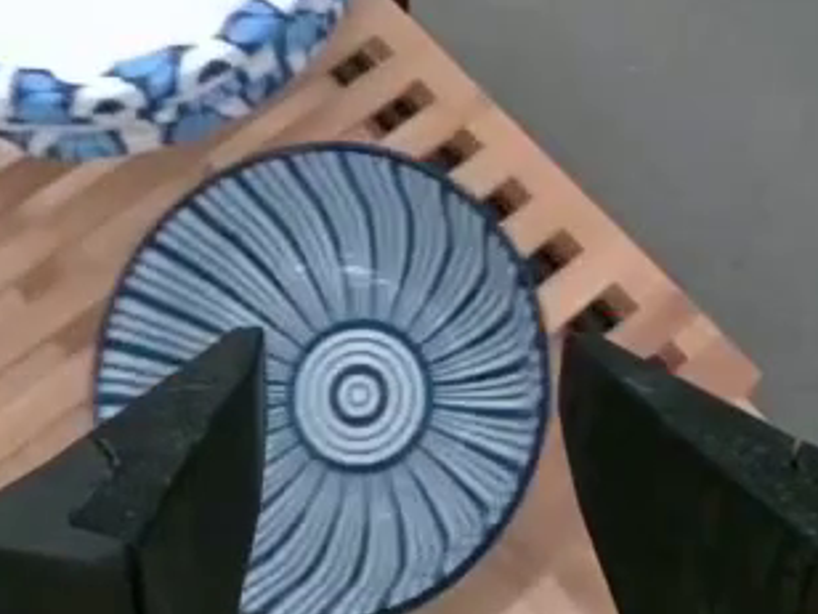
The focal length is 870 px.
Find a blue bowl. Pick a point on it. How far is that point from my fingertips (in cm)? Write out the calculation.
Where the fingertips would meet: pixel (426, 365), depth: about 10.9 cm
Blue bowl: pixel (330, 245), depth: about 24.5 cm
Forward = object depth - fingertip depth = 24.5 - 10.9 = 13.6 cm
Right of the fingertips: about -1.4 cm
Down from the fingertips: about -1.1 cm
Distance = sqrt(forward^2 + right^2 + down^2) = sqrt(13.6^2 + (-1.4)^2 + (-1.1)^2) = 13.7 cm
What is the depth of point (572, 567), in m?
0.268
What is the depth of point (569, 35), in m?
1.442
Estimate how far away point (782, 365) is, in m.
1.202
